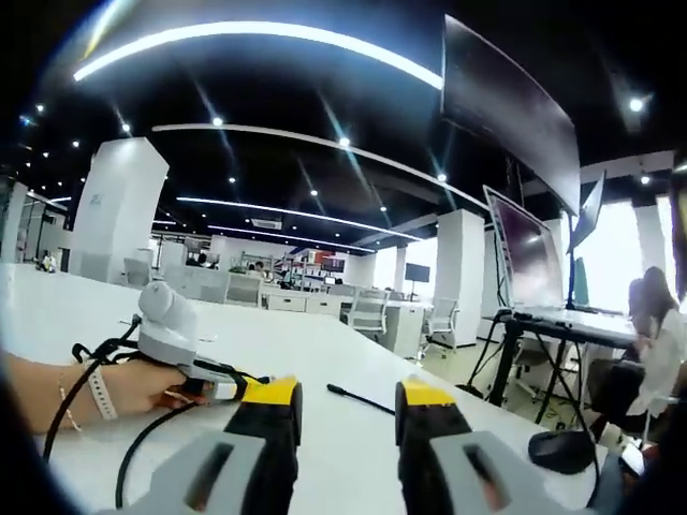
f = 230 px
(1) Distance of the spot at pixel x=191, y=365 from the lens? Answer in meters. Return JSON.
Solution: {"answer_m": 0.172}
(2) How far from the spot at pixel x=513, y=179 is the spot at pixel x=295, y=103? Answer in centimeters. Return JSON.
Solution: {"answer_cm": 263.4}
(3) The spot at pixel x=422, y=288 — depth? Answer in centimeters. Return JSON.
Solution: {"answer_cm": 566.7}
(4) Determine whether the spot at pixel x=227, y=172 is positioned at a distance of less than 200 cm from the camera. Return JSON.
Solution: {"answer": false}
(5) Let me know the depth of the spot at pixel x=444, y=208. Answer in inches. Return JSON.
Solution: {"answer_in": 171.2}
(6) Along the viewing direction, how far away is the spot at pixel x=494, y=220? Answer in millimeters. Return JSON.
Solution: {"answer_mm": 332}
